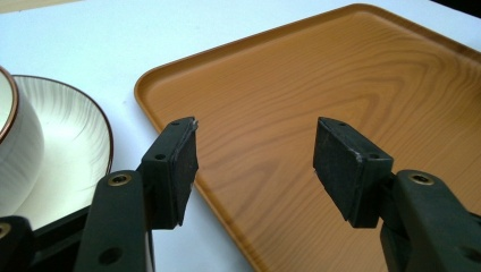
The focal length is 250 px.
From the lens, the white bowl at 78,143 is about seventeen centimetres away.
